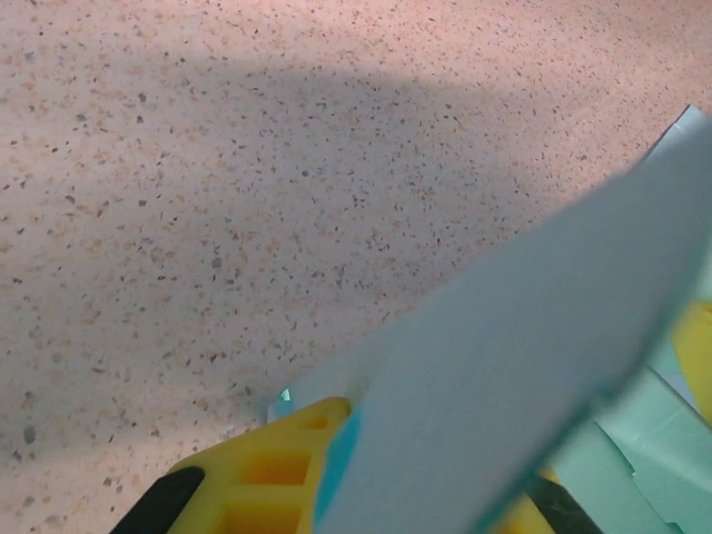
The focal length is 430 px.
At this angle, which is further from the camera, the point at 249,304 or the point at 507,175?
the point at 507,175

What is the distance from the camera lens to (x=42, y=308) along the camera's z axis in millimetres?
154

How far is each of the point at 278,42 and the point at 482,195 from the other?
0.14m

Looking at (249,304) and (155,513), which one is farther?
(249,304)

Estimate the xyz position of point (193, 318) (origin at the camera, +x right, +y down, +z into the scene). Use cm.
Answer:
(-6.5, 2.1, 17.2)

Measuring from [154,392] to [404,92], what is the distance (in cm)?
20.4

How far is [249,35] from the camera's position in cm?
22.7

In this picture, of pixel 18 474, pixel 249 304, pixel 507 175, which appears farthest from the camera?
pixel 507 175

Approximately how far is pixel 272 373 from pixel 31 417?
8.1 centimetres

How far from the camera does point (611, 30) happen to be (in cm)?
37.1

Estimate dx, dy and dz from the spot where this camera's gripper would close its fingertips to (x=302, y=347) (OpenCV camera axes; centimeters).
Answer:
(-2.4, 0.0, 9.1)

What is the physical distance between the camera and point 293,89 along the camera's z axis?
226mm

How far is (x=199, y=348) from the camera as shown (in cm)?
16.9

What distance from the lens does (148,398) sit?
0.515ft

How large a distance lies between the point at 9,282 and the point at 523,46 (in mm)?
339

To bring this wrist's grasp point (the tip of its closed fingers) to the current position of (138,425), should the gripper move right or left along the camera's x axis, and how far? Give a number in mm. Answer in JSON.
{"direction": "left", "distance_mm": 79}

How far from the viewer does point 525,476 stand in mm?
60

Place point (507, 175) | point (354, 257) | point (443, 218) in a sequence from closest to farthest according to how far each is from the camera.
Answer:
1. point (354, 257)
2. point (443, 218)
3. point (507, 175)

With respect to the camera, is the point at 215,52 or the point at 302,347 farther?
the point at 215,52

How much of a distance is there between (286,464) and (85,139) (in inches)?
6.71

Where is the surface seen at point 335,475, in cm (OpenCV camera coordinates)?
(-0.3, 3.0, 6.2)

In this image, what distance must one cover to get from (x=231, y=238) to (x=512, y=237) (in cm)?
15.7

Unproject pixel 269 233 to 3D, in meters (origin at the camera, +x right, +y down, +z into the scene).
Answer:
(-0.039, -0.015, 0.195)

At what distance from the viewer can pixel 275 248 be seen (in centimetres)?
19.4

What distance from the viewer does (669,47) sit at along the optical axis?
1.314ft

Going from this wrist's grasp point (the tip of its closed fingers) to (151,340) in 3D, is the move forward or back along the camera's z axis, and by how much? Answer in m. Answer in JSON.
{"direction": "forward", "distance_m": 0.071}

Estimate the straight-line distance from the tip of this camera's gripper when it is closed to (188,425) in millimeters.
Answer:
94
